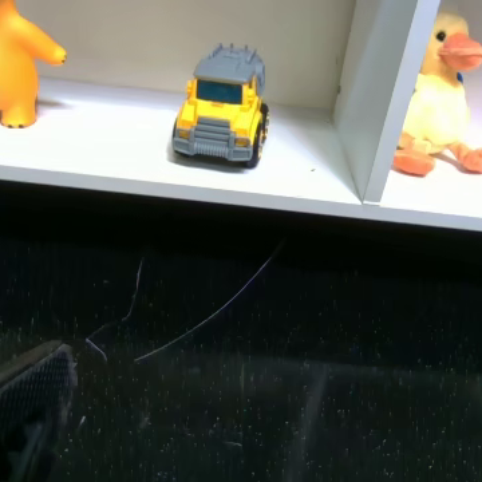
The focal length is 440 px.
Operator: Which way must the camera pan, right or left, for the yellow plush duck to leave the frame without ever passing the middle?
Robot: Left.
Operator: Dragging a cursor across the photo from the right edge to the left edge, which would it pass first, the yellow truck or the yellow plush duck?
Robot: The yellow plush duck.
